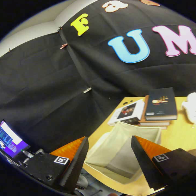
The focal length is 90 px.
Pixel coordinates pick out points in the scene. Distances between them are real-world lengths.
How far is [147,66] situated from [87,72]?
0.659 metres

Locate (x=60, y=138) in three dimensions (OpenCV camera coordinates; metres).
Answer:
(-0.424, 0.492, 0.807)

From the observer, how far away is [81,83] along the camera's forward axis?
3.444ft

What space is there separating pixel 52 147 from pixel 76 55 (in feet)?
4.025

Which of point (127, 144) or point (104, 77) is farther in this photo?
point (104, 77)

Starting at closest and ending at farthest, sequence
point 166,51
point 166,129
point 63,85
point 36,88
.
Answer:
point 166,129, point 166,51, point 36,88, point 63,85

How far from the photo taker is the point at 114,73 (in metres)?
0.817

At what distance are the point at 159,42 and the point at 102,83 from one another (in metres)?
0.737

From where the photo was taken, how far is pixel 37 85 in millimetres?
751

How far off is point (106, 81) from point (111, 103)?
0.312 m

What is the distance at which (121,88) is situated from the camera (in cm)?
87.6

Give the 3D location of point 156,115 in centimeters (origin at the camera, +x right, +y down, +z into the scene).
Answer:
(25.3, 8.5, 32.5)

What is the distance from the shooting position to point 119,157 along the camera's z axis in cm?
31.8

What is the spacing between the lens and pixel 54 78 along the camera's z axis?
2.854ft

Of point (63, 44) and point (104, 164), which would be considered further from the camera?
point (63, 44)

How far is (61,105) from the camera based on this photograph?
2.912ft

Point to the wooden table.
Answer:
[194, 133]

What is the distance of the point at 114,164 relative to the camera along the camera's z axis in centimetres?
29.2
